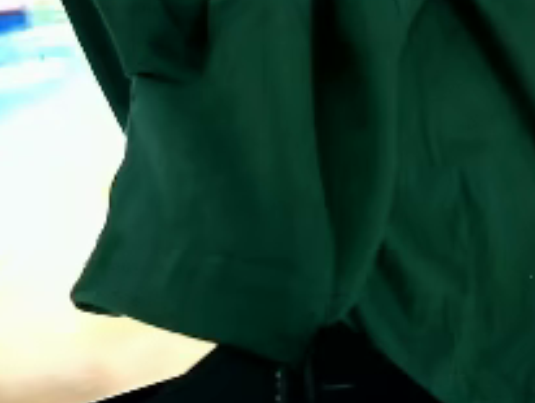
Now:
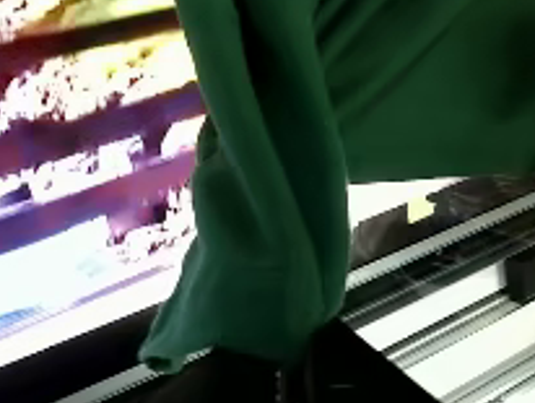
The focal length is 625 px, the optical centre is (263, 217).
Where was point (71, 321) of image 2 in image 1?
[150, 367]
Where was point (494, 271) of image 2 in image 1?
out of view
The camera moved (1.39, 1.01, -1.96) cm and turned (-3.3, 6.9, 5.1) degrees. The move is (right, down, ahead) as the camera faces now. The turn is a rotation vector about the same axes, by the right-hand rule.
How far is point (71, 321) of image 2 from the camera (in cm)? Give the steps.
Same point in image 1: (150, 367)
Lens distortion: small
Without the rotation = (150, 367) rotated by (3.3, -6.9, -5.1) degrees = (85, 346)
Disparity in y = 346 - 321 = 25 px
Pixels from centre = 346 - 217 = 129 px
Depth = (focal length * move down - pixels from centre * move ahead) / disparity = (625 * 1.01 - 129 * (-1.96)) / 25 = (631.25 - (-252.84)) / 25 = 884.09 / 25 = 35.4 cm
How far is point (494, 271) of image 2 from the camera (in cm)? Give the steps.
Same point in image 1: out of view, so can't triangulate
Depth ~ 50.4 cm
